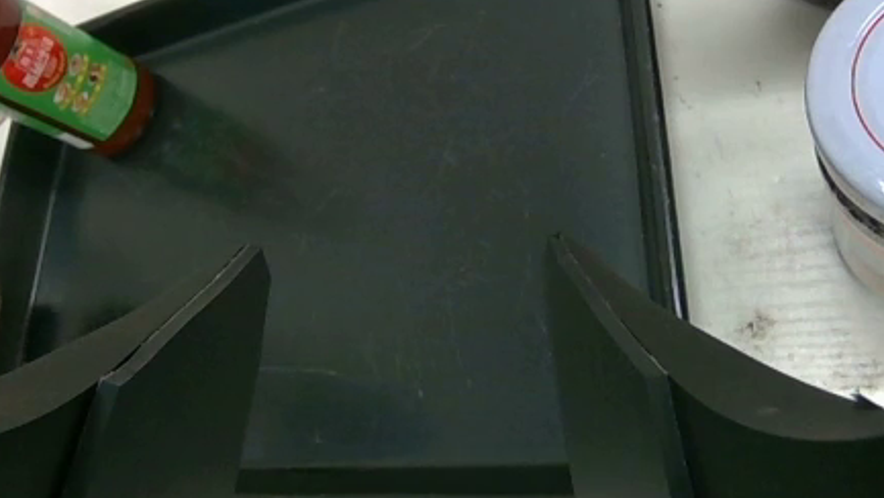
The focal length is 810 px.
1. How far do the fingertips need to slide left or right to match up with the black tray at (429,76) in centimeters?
0.6 cm to the right
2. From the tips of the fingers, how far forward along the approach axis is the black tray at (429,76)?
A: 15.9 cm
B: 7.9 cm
A
